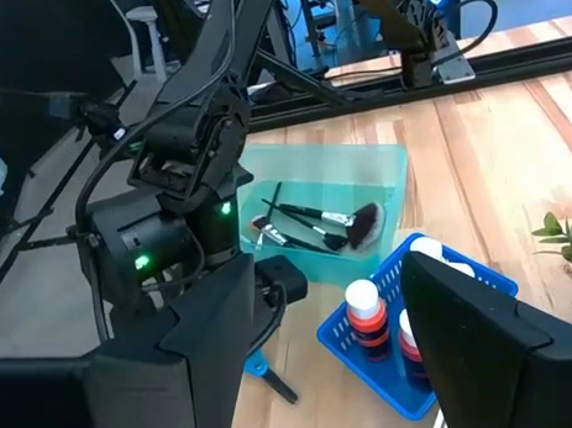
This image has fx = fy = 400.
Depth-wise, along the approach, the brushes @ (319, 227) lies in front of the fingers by 15.6 inches.
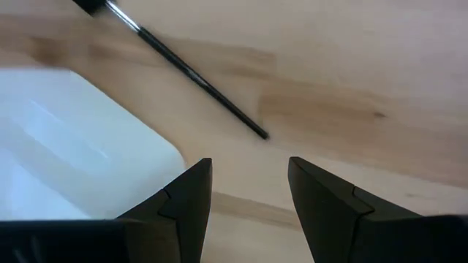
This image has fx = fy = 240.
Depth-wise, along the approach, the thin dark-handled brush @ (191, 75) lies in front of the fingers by 2.2 inches.
